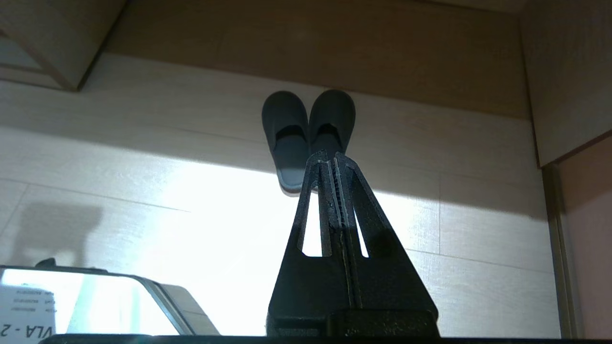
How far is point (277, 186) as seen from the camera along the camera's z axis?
0.709 metres

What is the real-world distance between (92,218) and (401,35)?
92.8cm

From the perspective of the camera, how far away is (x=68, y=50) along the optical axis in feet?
2.372

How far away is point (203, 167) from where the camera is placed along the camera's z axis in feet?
2.353

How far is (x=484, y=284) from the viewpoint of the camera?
64.4 cm

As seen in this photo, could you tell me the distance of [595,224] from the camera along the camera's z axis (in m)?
0.605

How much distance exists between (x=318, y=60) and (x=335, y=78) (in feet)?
0.237

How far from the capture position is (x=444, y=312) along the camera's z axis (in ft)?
2.033

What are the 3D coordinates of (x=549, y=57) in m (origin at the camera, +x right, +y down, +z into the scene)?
(0.616, -0.293, 0.772)

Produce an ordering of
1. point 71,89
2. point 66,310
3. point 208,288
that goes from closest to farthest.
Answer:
1. point 66,310
2. point 208,288
3. point 71,89

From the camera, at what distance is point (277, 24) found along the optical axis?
0.890m

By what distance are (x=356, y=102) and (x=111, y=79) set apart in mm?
643

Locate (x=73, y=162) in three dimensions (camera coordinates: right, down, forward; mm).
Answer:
(-543, -24, 708)

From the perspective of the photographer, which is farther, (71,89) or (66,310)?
(71,89)

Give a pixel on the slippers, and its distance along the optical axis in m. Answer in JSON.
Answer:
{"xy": [302, 128], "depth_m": 0.708}

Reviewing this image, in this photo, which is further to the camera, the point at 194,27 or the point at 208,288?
the point at 194,27

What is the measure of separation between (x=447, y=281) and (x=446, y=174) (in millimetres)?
246

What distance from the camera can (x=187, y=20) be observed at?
88.2cm
